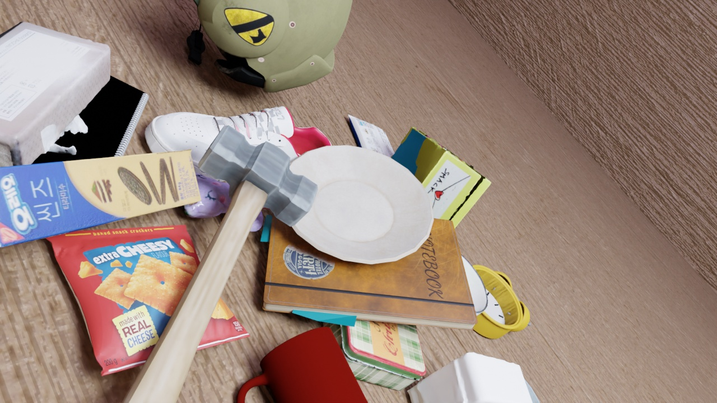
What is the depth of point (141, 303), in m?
0.427
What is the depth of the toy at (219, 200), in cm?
57.6
